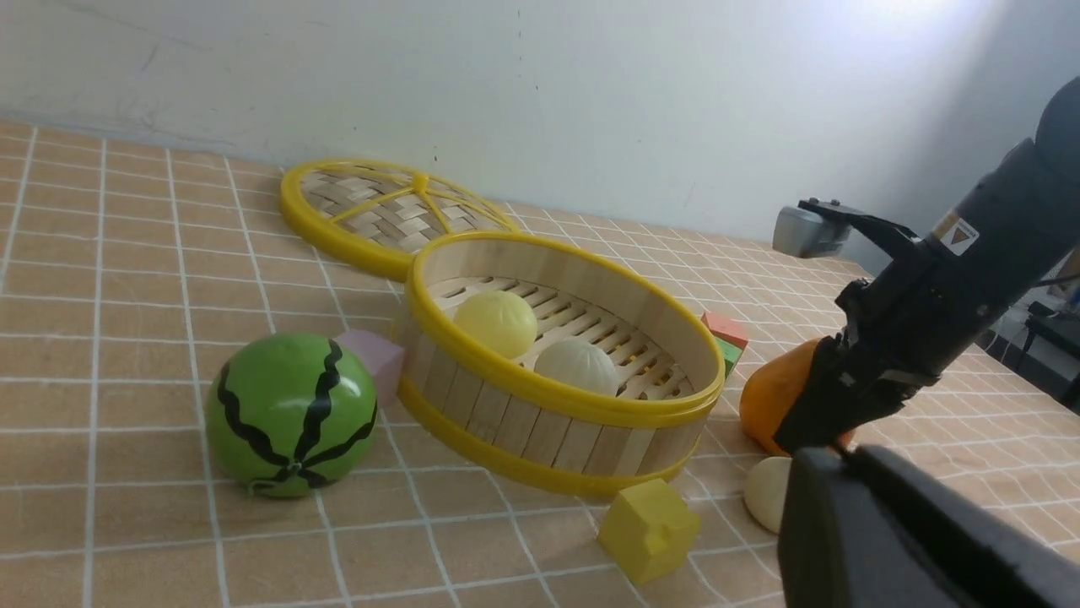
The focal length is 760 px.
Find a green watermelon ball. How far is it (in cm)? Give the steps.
Pixel: (290, 399)
Opposite edges: (206, 415), (375, 415)
Apparent size = 375 - 206 = 169 px
Physical size ≈ 7.4 cm
Distance = focal length · physical size / apparent size = 760 · 7.4 / 169 = 33.3 cm
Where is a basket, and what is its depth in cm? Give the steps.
Pixel: (575, 442)
Opposite edges: (405, 310), (703, 424)
Apparent size = √((703 - 405)² + (424 - 310)²) = 319 px
Physical size ≈ 19.4 cm
Distance = focal length · physical size / apparent size = 760 · 19.4 / 319 = 46.2 cm
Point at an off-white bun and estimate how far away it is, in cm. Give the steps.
Pixel: (766, 478)
Opposite edges: (759, 523), (770, 457)
Apparent size = √((770 - 759)² + (523 - 457)²) = 67 px
Physical size ≈ 4.3 cm
Distance = focal length · physical size / apparent size = 760 · 4.3 / 67 = 48.8 cm
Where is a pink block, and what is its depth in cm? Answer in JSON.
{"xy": [376, 351], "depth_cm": 44.0}
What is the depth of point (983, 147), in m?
1.200
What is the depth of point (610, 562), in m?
0.404
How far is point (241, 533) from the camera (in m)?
0.341
